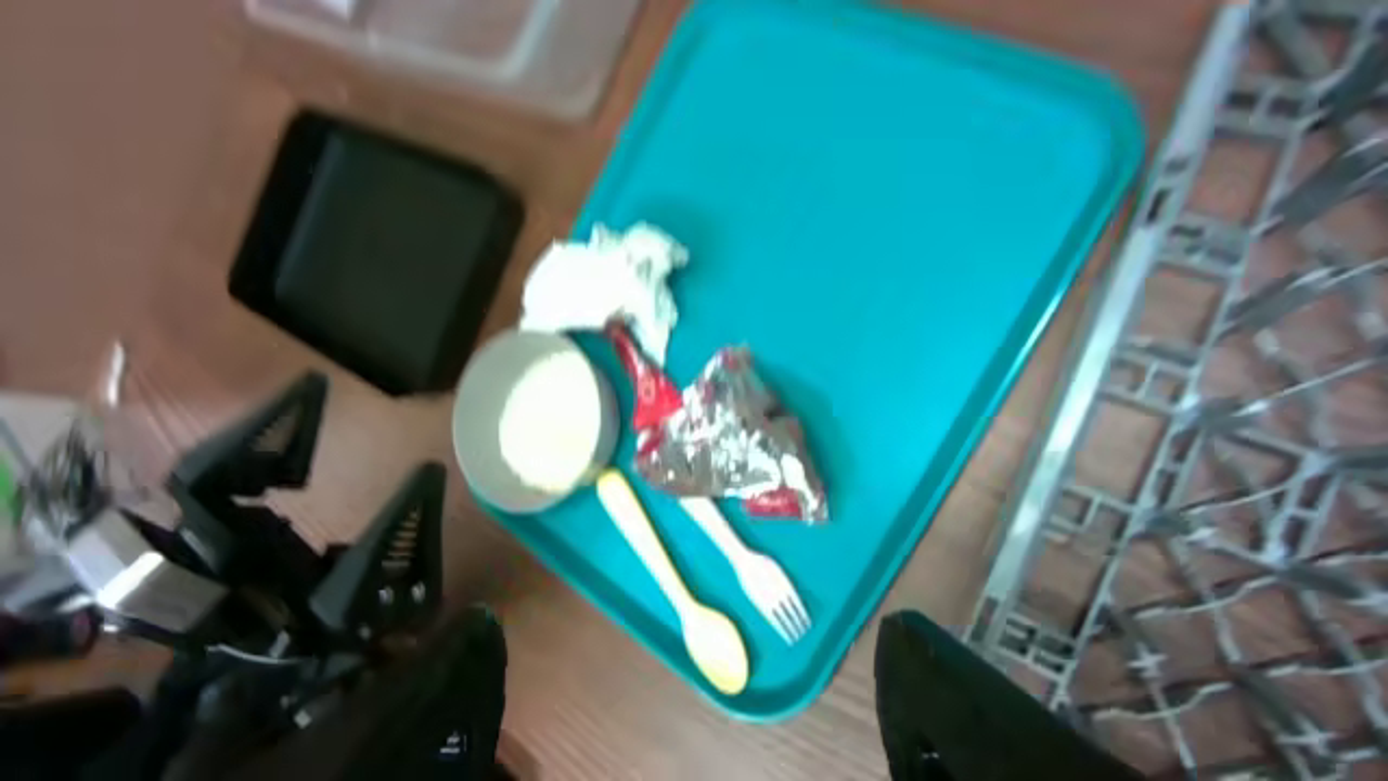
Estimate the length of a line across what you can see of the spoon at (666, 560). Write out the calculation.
True size ~ 15.5 cm
Opposite edges: (614, 469), (737, 684)
Apparent size = sqrt((737 - 614)**2 + (684 - 469)**2) = 248 px
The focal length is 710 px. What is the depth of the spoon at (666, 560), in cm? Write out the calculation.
Depth = focal length * true size / apparent size = 710 * 15.5 / 248 = 44.4 cm
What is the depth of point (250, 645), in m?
0.319
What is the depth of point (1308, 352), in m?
0.327
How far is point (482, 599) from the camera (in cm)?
52.0
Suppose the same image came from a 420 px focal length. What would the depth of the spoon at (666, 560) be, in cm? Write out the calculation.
Depth = focal length * true size / apparent size = 420 * 15.5 / 248 = 26.2 cm
